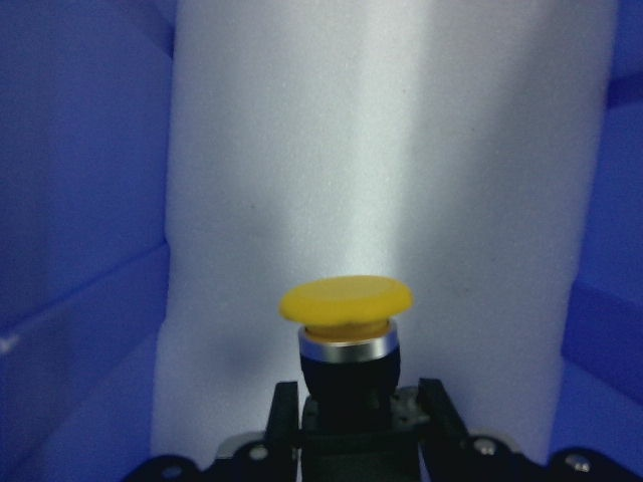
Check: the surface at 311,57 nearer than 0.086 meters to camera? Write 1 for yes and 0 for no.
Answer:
0
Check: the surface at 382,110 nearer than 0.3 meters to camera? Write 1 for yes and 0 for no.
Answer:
1
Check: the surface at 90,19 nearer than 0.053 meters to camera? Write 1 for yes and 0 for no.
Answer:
0
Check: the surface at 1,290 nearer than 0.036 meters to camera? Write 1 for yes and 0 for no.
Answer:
0
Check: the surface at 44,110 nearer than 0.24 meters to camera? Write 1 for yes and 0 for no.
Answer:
1
